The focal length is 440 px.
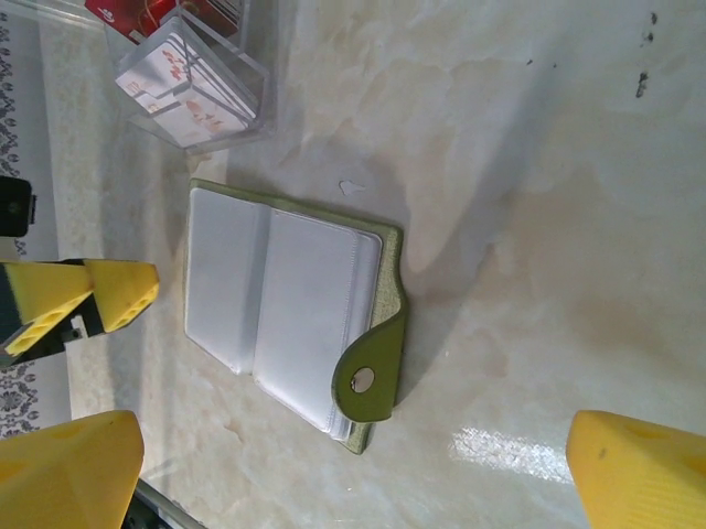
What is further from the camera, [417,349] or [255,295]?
[255,295]

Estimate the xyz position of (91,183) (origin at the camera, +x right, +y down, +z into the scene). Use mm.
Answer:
(-312, -102, 512)

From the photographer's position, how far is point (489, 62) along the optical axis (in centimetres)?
14.3

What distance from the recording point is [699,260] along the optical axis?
0.348 feet

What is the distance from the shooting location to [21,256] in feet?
2.26

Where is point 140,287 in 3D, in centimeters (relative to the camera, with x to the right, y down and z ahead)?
(-15.6, 1.3, 31.8)

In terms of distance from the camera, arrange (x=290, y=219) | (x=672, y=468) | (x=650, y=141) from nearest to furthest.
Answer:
(x=672, y=468), (x=650, y=141), (x=290, y=219)

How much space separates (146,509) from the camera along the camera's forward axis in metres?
0.41

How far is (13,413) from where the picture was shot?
66.3cm

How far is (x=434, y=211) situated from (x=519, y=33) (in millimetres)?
63

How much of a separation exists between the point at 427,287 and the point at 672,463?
104mm

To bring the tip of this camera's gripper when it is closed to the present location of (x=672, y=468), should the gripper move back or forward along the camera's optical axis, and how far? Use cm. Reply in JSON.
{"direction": "back", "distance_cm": 2.7}

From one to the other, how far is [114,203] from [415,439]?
413 mm

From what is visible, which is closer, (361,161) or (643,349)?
(643,349)

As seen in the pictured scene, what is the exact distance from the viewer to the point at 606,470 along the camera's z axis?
0.08 meters

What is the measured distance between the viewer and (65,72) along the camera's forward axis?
579mm

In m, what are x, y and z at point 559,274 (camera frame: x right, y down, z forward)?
(0.062, 0.002, 0.131)

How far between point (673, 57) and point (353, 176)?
117 millimetres

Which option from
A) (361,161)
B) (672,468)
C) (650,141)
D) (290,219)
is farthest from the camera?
(290,219)

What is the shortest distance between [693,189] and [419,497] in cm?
14.3

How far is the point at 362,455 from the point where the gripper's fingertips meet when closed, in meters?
0.12

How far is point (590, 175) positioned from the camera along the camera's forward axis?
4.84 inches

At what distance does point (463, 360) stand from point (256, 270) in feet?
0.39

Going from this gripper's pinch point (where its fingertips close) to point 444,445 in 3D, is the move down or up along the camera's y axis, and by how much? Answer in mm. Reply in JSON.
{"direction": "down", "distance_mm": 32}

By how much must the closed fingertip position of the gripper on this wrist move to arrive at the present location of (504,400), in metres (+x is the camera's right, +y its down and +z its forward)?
(0.050, 0.009, 0.052)

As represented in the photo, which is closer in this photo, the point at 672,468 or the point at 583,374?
the point at 672,468

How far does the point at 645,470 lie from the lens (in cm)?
7.1
